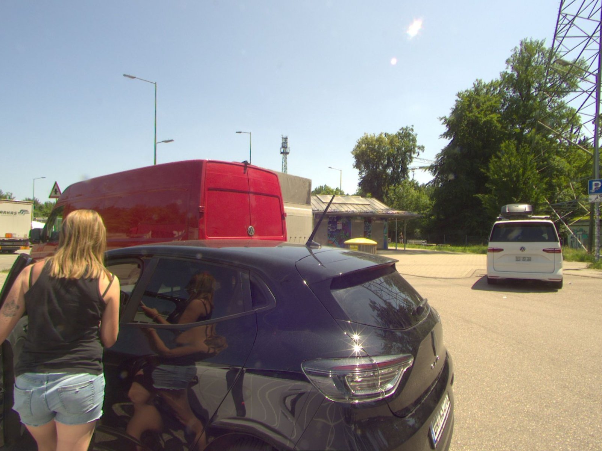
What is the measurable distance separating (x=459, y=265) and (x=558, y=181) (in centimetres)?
4275

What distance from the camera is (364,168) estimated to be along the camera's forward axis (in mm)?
62707

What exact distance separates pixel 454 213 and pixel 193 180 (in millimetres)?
57887

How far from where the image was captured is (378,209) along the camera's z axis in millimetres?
29692

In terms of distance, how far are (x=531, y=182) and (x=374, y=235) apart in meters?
13.7

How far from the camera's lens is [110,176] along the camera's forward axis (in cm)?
655

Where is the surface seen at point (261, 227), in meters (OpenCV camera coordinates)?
(-0.61, 0.03, 5.74)

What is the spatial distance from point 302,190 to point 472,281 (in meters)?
6.64

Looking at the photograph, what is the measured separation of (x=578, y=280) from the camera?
1187cm

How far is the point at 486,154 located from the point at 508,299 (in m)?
49.2

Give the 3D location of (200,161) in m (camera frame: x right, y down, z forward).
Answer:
(-1.38, -0.85, 5.13)

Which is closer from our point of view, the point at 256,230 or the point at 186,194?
the point at 186,194

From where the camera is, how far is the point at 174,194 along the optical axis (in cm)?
530

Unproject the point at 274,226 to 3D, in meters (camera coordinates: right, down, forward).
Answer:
(-0.43, 0.01, 6.00)

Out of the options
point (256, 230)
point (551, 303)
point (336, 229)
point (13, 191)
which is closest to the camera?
point (256, 230)

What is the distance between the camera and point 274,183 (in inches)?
239

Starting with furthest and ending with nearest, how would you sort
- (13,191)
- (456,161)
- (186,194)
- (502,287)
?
(13,191) → (456,161) → (502,287) → (186,194)

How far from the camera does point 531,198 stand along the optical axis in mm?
30143

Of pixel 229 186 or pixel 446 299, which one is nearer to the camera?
pixel 229 186

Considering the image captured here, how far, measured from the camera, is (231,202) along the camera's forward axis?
5.32 meters

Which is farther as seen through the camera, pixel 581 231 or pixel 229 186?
pixel 581 231

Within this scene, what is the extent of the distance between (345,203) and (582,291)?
2175cm

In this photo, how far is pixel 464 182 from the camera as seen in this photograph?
1903 inches
